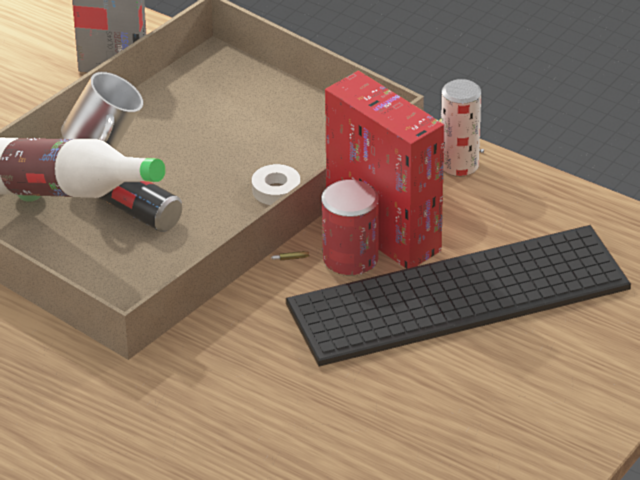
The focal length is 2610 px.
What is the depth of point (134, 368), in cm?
332.3
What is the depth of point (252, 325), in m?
3.384
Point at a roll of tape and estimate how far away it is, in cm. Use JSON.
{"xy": [272, 177], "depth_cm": 359.9}
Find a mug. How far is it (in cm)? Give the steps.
Position in the image: (103, 110)
Opposite edges: (78, 99), (127, 129)
Span in the image = sqrt((127 - 78)^2 + (129 - 99)^2) = 57 px
Actual span: about 7.8 cm
Depth = focal length * actual span / span in the image = 2610 * 7.8 / 57 = 357.2 cm
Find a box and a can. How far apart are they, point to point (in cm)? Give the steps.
Box: pixel (389, 163), depth: about 338.3 cm
Can: pixel (350, 227), depth: about 339.8 cm
Difference in the image plane: about 9.7 cm
Depth difference = 339.8 - 338.3 = 1.5 cm
Distance = sqrt(difference in the image plane^2 + depth difference^2) = sqrt(9.7^2 + 1.5^2) = 9.8 cm
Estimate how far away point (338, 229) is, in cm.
340.5
